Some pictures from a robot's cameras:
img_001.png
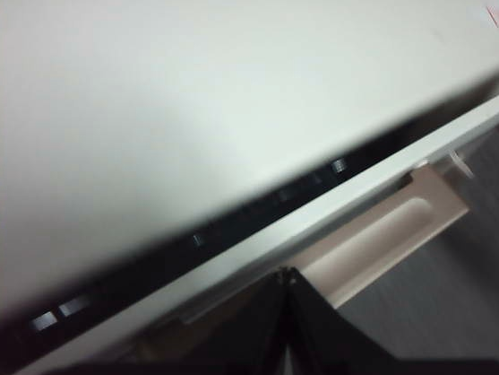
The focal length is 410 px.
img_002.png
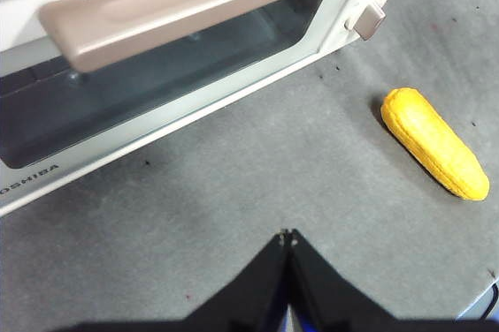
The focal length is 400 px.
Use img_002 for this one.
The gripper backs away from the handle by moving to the right.
